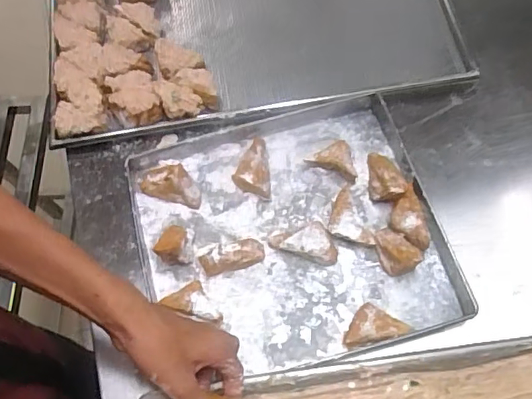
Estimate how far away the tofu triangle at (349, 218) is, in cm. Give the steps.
Edge pixels: (343, 186), (373, 245)
Physical span ≈ 8.5 cm
Apparent span = √((373 − 343)² + (245 − 186)²) = 66 px
Focal length ≈ 510 px
Depth = focal length × physical span ÷ apparent span = 510 × 8.5 ÷ 66 = 65.7 cm
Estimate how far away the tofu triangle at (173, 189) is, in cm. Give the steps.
Edge pixels: (140, 179), (200, 195)
Physical span ≈ 8.2 cm
Apparent span = √((200 − 140)² + (195 − 179)²) = 62 px
Depth = focal length × physical span ÷ apparent span = 510 × 8.2 ÷ 62 = 67.5 cm
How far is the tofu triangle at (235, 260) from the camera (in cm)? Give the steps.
Edge pixels: (199, 263), (264, 248)
Physical span ≈ 8.2 cm
Apparent span = √((264 − 199)² + (263 − 248)²) = 67 px
Depth = focal length × physical span ÷ apparent span = 510 × 8.2 ÷ 67 = 62.4 cm
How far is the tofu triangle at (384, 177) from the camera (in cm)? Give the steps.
Edge pixels: (377, 153), (377, 201)
Physical span ≈ 6.2 cm
Apparent span = 201 − 153 = 48 px
Depth = focal length × physical span ÷ apparent span = 510 × 6.2 ÷ 48 = 65.9 cm
